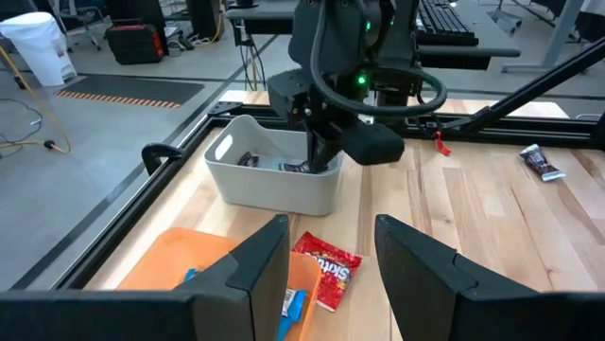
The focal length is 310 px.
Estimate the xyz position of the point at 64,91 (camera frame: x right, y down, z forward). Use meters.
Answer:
(-2.404, -0.817, 3.028)

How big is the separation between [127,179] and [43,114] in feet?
4.946

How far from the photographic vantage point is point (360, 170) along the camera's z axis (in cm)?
51.2

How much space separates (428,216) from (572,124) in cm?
37.0

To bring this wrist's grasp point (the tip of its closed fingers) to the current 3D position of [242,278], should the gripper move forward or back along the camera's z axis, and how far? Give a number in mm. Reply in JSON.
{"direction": "back", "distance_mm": 47}

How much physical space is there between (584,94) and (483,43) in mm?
2472

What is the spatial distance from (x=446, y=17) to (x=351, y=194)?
72.7 cm

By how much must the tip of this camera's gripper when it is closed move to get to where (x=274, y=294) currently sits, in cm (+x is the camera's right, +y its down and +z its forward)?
(-1.8, 1.2, -3.0)

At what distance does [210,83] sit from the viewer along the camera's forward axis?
9.758 feet

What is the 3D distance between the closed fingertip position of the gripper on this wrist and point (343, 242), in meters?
0.301

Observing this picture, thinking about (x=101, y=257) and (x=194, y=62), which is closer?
(x=101, y=257)

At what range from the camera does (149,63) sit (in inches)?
139.04

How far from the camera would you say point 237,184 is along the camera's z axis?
0.425m

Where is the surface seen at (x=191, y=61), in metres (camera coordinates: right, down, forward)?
(-1.316, -1.296, 3.526)

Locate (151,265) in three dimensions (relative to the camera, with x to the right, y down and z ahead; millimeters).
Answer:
(-168, 101, 333)

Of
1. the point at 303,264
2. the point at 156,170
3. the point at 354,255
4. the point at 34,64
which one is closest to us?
the point at 303,264

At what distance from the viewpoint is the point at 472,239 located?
39.2 cm

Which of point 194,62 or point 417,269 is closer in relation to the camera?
point 417,269

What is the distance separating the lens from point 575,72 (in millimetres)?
461

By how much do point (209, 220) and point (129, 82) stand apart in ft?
10.762

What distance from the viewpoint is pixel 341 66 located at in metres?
0.256

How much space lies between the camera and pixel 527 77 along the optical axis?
106.17 inches

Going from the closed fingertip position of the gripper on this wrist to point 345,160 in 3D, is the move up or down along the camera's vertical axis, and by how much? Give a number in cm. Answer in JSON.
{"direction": "up", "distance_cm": 4.1}

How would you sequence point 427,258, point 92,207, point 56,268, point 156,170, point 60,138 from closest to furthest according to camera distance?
point 427,258 < point 156,170 < point 56,268 < point 92,207 < point 60,138

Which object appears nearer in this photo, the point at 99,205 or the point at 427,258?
the point at 427,258

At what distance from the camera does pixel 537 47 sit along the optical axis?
10.162ft

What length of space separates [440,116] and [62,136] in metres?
2.741
